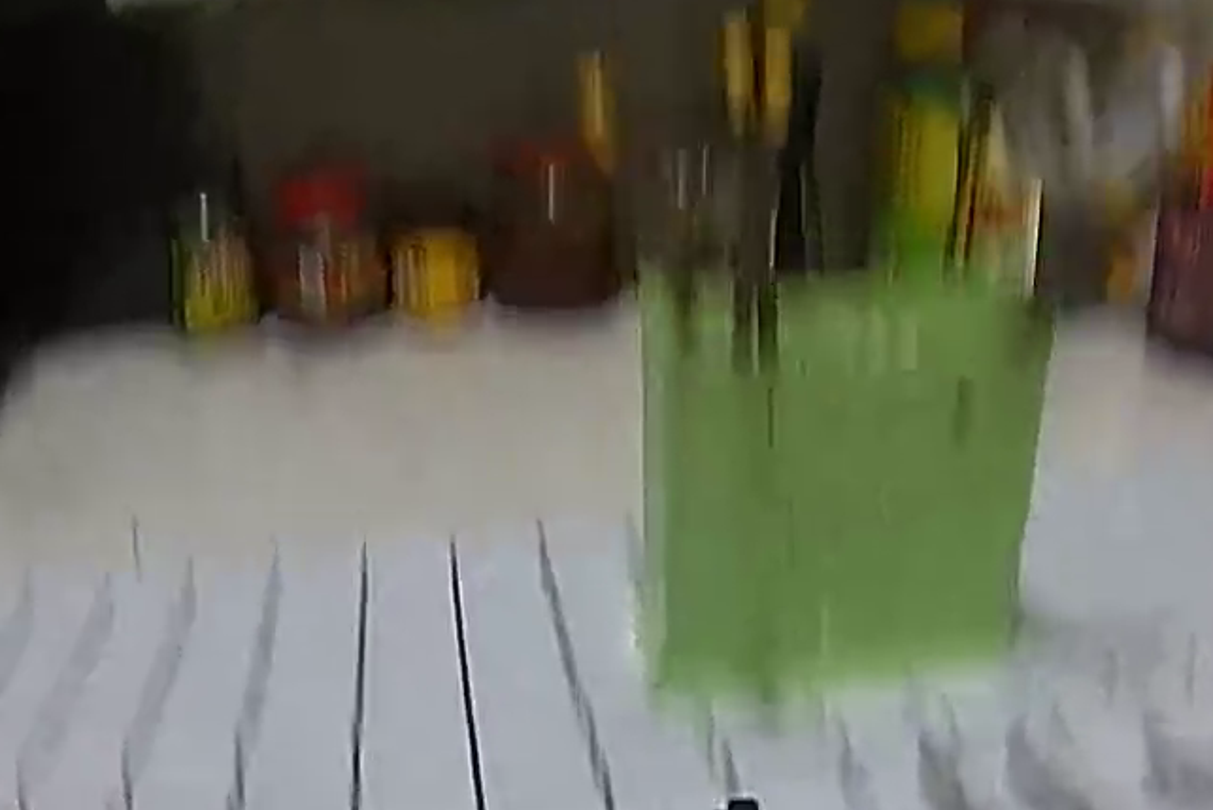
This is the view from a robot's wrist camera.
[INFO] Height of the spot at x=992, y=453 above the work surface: 0.086 m
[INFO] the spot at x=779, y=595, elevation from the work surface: 0.038 m
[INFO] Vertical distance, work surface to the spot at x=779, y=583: 0.043 m
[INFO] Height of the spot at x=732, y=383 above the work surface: 0.116 m
